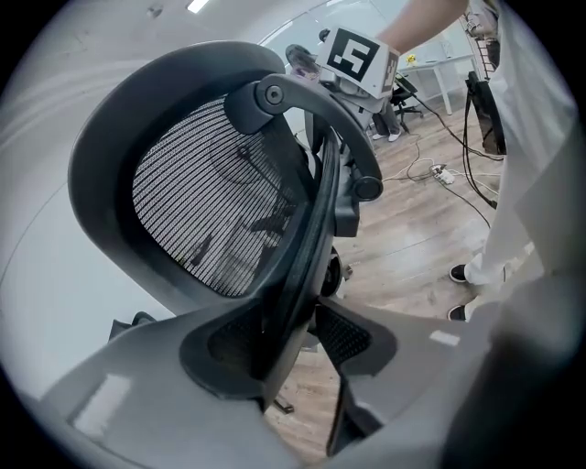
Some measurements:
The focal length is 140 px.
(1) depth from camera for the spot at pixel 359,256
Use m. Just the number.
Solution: 0.923
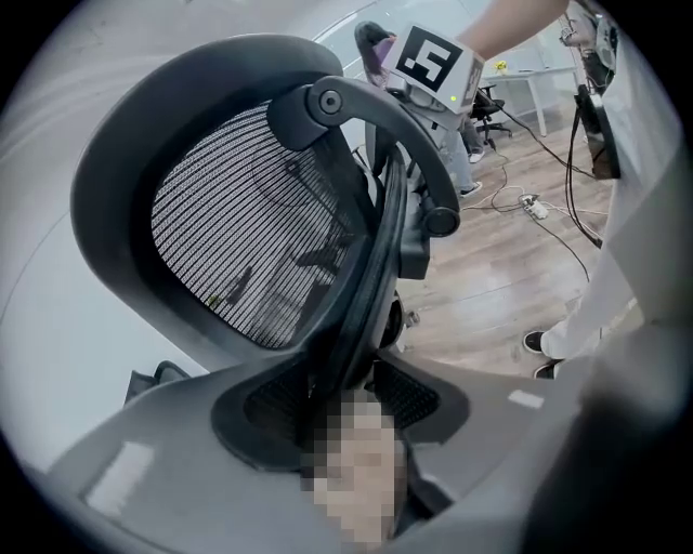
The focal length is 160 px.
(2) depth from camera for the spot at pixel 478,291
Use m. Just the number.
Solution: 0.741
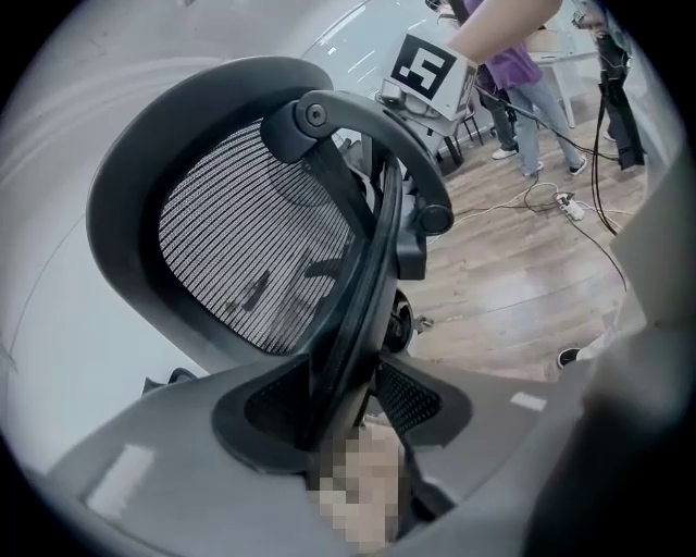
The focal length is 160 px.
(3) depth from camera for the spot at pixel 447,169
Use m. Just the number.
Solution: 1.511
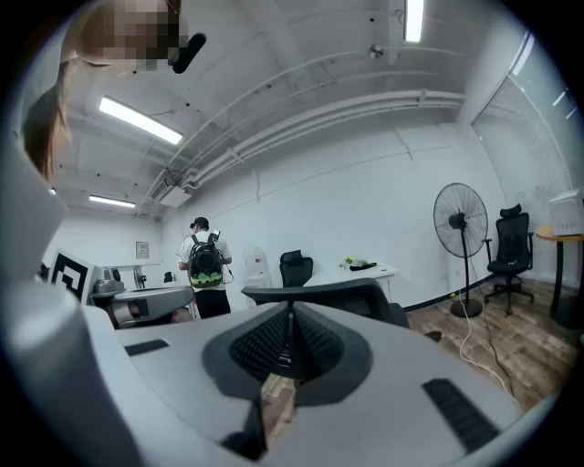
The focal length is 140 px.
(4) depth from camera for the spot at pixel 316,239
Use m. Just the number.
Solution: 1.818
